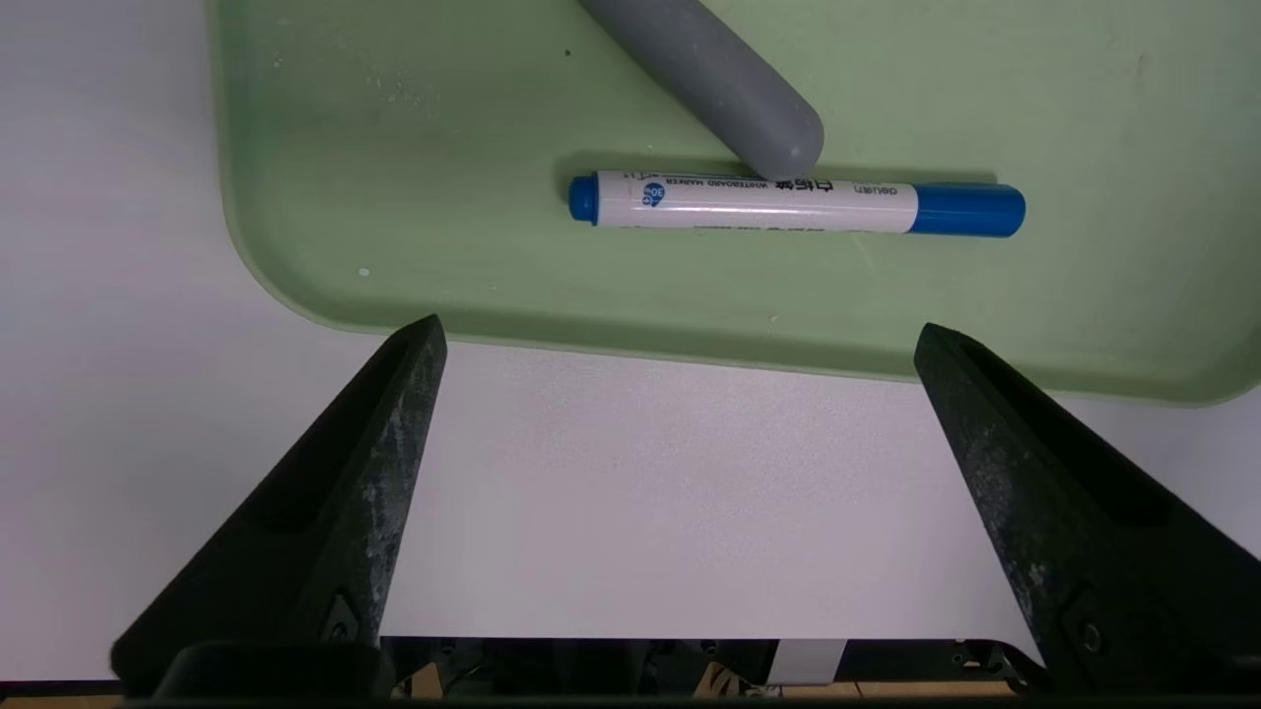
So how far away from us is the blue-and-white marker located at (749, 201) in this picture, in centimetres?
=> 18.8 centimetres or so.
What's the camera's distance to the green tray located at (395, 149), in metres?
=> 0.182 metres or so.
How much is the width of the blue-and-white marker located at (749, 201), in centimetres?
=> My estimate is 1.5 centimetres.
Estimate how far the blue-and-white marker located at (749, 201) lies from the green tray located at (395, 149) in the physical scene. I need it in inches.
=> It comes to 4.1 inches.
